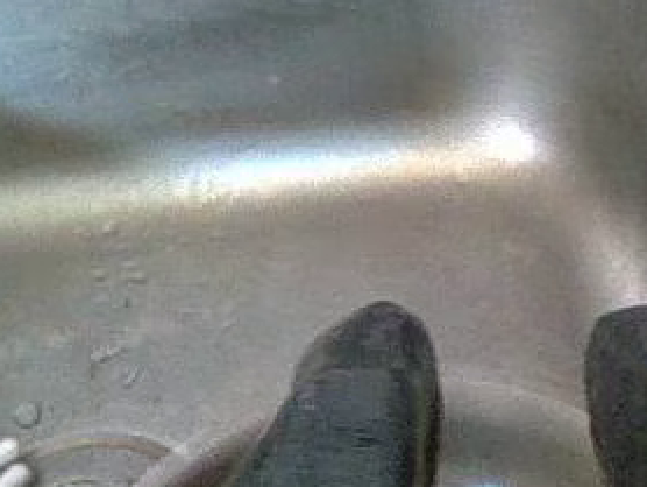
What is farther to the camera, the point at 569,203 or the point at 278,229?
the point at 278,229

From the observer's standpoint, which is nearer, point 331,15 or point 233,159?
point 331,15

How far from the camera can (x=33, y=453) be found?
30.4 centimetres

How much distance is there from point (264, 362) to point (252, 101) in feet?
0.31

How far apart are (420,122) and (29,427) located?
0.17 metres

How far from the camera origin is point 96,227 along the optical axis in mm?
362

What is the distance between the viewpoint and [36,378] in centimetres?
32.4

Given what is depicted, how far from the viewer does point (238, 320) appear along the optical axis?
1.079ft

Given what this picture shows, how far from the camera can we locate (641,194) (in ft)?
0.92

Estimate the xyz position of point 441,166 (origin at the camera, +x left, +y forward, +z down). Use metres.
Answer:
(-0.044, 0.344, -0.028)

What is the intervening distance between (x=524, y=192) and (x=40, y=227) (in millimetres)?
180

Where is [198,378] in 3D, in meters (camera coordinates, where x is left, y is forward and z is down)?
(0.040, 0.315, 0.045)

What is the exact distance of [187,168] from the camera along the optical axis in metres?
0.36

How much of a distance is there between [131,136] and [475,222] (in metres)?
0.13

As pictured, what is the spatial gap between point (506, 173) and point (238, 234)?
0.10 m

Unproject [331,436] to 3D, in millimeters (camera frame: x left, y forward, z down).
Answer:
(-1, 69, 14)

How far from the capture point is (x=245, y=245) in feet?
1.15

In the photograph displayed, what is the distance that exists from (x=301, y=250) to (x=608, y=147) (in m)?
0.12

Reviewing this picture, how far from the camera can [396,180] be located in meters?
0.35

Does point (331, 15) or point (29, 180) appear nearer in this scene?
point (331, 15)

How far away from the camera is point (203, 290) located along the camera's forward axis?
1.115 feet
